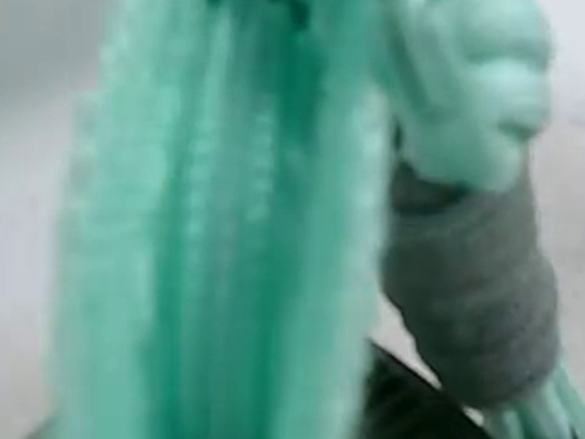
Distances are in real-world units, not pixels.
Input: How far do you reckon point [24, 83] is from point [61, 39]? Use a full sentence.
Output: Point [24, 83] and point [61, 39] sit about 3.0 centimeters from each other.
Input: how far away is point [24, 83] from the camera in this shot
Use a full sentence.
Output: The photo places point [24, 83] at a depth of 36.6 centimeters.
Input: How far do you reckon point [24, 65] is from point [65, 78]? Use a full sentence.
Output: The vector from point [24, 65] to point [65, 78] has a length of 2.2 centimeters.
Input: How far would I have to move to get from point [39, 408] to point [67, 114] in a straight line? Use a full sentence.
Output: The vector from point [39, 408] to point [67, 114] has a length of 13.1 centimeters.
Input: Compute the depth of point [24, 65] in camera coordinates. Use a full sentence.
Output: From where the picture was taken, point [24, 65] is about 37.3 centimeters away.
